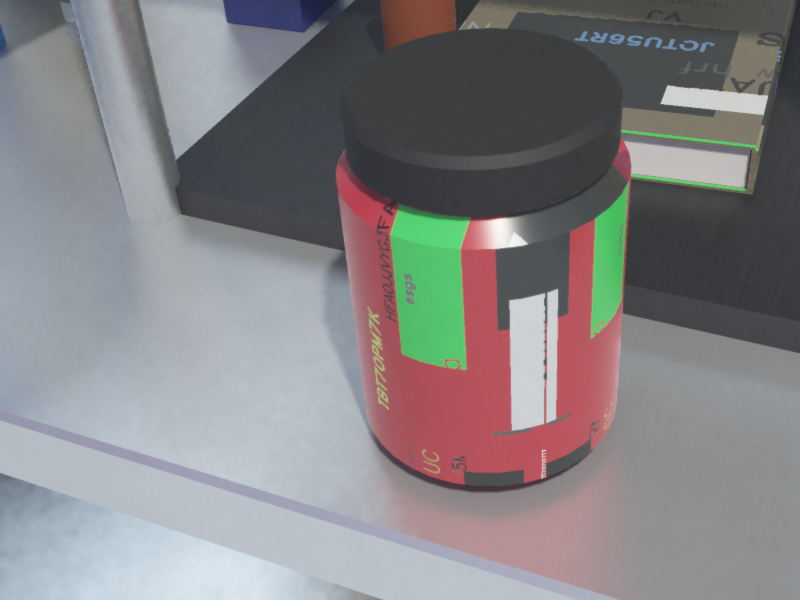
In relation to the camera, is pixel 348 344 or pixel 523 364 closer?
pixel 523 364

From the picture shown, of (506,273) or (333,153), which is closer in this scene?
(506,273)

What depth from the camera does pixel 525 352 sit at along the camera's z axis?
0.844 ft

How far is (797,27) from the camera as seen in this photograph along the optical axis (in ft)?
1.498

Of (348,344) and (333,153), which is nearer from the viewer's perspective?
(348,344)

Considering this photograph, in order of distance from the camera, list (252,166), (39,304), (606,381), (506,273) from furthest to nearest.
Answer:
(252,166) → (39,304) → (606,381) → (506,273)

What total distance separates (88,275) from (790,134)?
0.246 metres

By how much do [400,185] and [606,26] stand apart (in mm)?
223

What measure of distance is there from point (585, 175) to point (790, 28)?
0.261 meters

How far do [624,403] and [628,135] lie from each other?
3.98 inches

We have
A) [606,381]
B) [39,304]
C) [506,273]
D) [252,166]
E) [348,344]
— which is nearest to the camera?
[506,273]

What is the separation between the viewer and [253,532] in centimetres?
30.8

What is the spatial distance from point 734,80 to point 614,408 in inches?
5.97

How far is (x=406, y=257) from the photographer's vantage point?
0.807ft

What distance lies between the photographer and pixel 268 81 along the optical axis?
17.88 inches

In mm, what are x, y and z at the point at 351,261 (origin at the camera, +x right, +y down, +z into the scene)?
(-12, -9, 267)

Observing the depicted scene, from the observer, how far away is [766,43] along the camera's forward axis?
410 mm

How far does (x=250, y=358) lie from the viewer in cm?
33.9

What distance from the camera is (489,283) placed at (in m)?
0.244

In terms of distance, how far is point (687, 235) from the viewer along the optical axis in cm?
35.2

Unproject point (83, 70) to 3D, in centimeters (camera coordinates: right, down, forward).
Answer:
(-14.0, -10.2, 50.0)

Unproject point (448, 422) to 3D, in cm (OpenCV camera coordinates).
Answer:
(1.2, 3.0, 27.3)

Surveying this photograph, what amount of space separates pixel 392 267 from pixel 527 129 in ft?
0.140
